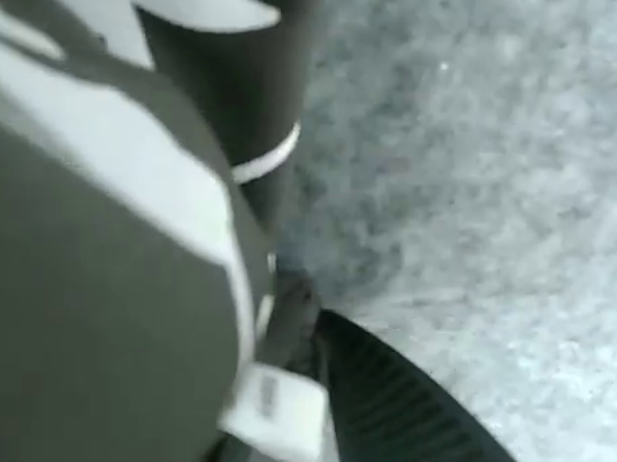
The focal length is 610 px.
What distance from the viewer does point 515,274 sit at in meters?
0.119

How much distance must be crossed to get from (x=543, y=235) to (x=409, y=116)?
0.037 m

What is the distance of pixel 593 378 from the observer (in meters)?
0.138

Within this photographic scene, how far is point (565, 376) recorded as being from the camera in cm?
13.7

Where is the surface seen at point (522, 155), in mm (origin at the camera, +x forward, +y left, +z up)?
(104, -37, 13)

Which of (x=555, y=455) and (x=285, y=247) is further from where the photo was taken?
(x=555, y=455)

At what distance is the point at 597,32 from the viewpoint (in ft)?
0.303

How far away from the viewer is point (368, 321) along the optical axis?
0.123 m

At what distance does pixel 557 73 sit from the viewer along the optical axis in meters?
0.096

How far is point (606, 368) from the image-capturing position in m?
0.136

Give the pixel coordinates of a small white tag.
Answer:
[276,410]

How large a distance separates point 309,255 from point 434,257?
0.024 metres

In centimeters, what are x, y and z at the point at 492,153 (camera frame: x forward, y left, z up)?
(10.4, -3.2, 1.3)

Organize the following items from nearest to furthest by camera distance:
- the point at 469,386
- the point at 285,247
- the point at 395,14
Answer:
the point at 395,14
the point at 285,247
the point at 469,386

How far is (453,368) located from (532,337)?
0.018 meters

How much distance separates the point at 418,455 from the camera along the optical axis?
0.297ft

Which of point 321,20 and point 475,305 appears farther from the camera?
point 475,305
